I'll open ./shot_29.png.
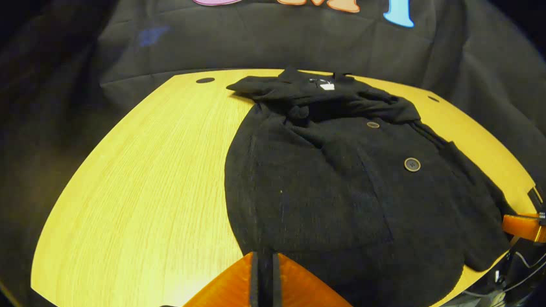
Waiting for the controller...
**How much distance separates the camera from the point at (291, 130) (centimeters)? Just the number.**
25.8

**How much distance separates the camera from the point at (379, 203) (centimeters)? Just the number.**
16.4

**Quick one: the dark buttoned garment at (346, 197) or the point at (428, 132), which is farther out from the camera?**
point at (428, 132)

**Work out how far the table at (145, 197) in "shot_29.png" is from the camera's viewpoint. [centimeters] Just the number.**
17.2

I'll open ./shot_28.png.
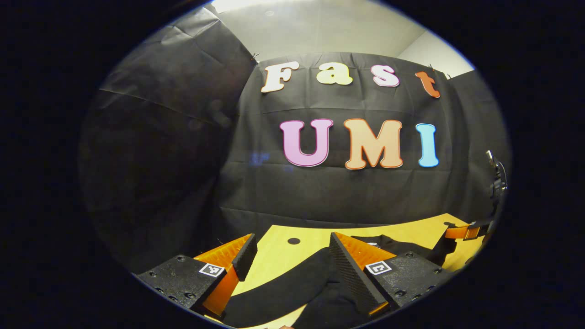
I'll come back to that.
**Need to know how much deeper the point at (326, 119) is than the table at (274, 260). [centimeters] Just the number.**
37.2

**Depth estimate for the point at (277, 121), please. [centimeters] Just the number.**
81.4

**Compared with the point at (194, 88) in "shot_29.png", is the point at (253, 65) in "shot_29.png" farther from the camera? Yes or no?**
yes

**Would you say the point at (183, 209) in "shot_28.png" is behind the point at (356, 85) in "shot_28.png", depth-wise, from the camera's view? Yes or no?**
no

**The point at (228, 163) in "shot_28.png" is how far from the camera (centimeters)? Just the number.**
83.3

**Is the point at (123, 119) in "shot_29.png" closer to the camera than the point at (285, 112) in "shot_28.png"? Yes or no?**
yes

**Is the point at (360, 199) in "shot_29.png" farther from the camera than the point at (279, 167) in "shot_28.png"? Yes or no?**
no

